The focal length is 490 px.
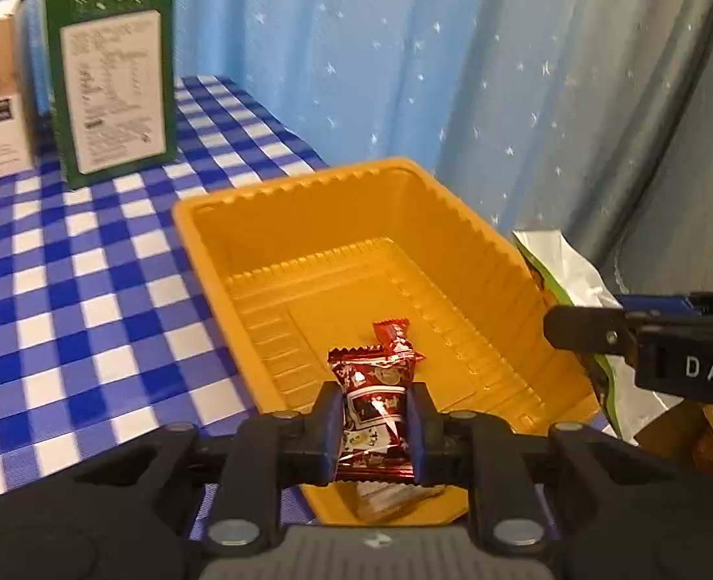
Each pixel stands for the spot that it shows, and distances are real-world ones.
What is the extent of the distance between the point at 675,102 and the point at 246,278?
106.2 cm

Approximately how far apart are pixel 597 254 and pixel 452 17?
74.6 centimetres

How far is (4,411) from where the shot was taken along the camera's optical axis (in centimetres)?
25.1

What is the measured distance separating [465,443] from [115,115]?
1.459 feet

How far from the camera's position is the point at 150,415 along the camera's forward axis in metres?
0.28

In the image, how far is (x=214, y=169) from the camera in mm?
476

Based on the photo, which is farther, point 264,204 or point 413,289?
point 413,289

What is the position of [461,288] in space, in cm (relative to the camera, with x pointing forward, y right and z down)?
(37.4, 8.1, -0.1)

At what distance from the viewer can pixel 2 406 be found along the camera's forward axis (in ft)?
0.83

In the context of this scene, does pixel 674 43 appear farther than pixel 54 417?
Yes

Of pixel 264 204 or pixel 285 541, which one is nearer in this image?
pixel 285 541

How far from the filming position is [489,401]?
0.32m

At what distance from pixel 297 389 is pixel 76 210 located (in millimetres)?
277

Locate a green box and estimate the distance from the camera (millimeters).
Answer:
[107,74], 373 millimeters

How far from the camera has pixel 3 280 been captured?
1.067 feet

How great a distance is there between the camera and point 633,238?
3.524 feet

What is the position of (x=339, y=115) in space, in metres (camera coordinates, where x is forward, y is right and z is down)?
(0.855, -0.032, -0.318)

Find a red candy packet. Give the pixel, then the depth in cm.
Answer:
[374, 417], 14.3 cm

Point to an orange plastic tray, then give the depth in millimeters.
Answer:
[221,228], 346 millimeters

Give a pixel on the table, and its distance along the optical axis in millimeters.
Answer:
(32,286), 328 millimeters

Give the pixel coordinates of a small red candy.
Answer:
(393,336)

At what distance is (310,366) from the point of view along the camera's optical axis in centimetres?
32.2
